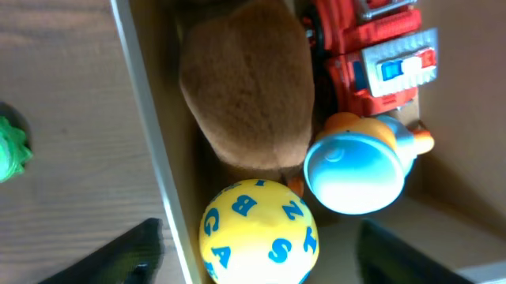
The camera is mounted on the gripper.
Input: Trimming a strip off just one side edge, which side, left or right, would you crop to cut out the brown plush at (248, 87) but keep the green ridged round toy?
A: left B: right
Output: B
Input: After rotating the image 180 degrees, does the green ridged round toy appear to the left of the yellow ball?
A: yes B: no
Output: B
